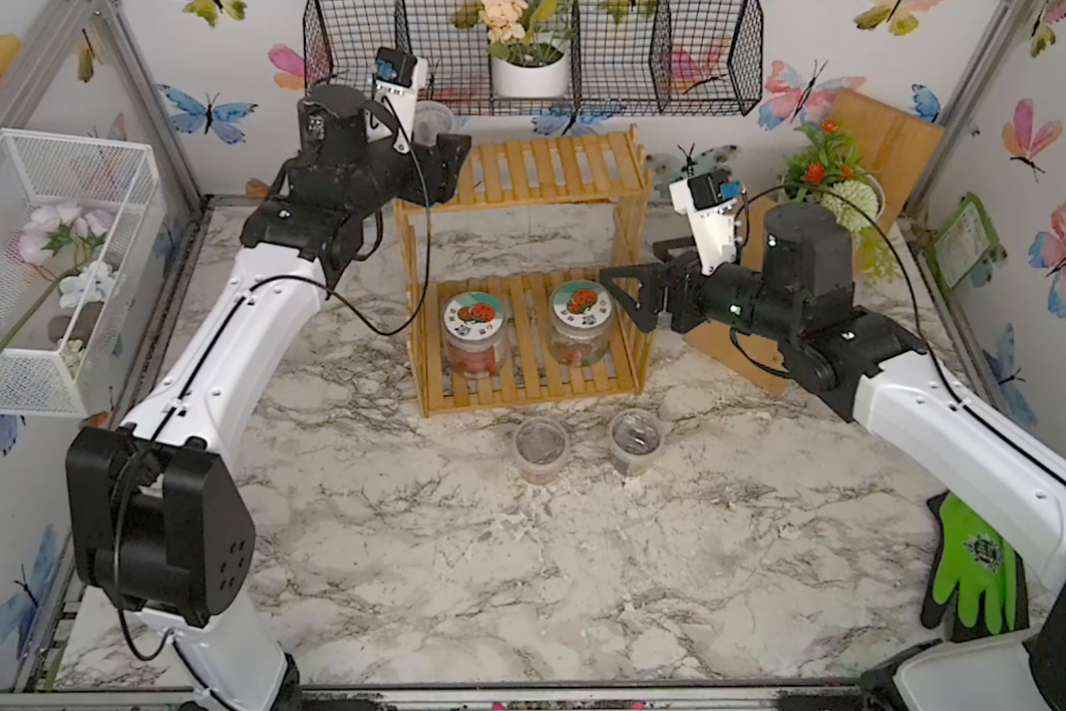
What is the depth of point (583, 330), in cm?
95.5
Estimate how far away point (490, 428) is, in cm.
97.5
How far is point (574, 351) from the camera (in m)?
0.988
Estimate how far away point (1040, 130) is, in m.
0.976
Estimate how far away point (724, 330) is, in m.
0.719
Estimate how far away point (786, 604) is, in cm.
84.4
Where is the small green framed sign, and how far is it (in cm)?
(959, 250), 115.1 cm
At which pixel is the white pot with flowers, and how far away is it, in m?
(521, 12), 0.844 m
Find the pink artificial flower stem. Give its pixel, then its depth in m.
(59, 239), 0.759 m
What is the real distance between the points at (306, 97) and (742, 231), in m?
0.401
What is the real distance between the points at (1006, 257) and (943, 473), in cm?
66.7
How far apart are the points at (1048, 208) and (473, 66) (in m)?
0.744
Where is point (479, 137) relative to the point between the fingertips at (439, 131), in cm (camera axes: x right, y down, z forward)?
4.4, 0.7, 0.0
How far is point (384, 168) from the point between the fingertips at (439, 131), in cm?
13.8
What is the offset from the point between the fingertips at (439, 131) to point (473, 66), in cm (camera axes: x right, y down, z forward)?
3.1, -10.0, 10.7
